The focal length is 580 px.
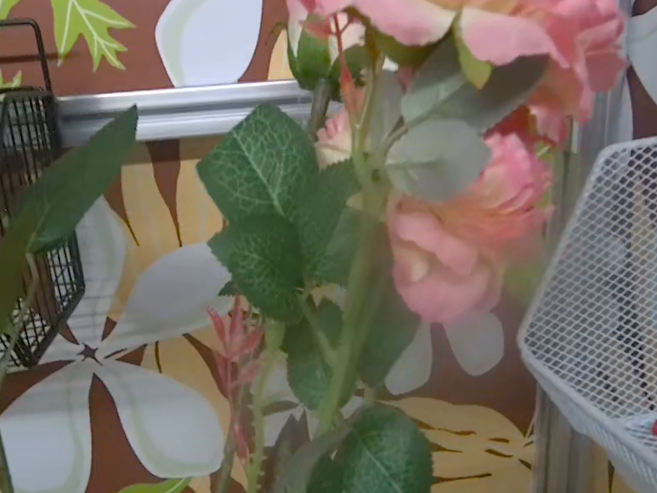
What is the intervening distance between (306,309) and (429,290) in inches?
1.43

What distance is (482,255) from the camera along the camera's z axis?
6.50 inches

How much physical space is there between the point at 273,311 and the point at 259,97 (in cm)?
25.4

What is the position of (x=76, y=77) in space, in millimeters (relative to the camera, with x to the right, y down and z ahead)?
(-173, -106, 391)

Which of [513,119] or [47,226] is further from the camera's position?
[47,226]

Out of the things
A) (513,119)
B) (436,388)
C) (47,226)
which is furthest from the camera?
(436,388)

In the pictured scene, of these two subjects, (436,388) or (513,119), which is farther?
(436,388)

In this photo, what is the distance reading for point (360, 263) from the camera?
0.169m

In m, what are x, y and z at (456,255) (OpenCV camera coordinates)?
(0.034, 0.003, 0.163)

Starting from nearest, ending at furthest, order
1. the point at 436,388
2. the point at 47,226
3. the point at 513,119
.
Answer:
the point at 513,119
the point at 47,226
the point at 436,388

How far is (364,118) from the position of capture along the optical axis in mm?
168

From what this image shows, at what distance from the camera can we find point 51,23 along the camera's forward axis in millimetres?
381

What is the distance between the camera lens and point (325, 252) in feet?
0.561

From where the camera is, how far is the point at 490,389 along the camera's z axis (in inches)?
19.76

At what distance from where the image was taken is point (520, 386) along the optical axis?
19.94 inches

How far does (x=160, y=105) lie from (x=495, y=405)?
0.353 meters

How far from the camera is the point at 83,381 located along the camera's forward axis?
0.444 metres

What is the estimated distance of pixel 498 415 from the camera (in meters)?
0.509

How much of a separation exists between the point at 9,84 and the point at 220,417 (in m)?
0.278

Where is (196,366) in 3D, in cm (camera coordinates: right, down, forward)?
(-10.7, 9.0, 45.6)

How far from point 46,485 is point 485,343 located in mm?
380

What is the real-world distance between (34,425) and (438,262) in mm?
409
